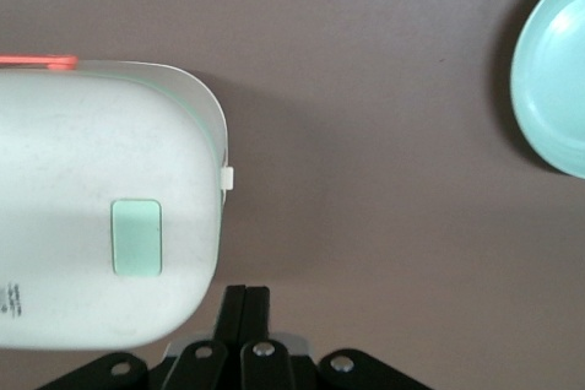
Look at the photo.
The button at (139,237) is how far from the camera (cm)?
Its depth is about 24.3 centimetres.
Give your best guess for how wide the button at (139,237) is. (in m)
Just about 0.025 metres.
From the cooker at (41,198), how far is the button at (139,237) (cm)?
Estimated: 5.2 centimetres.
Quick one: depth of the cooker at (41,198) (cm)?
About 23.4 centimetres.
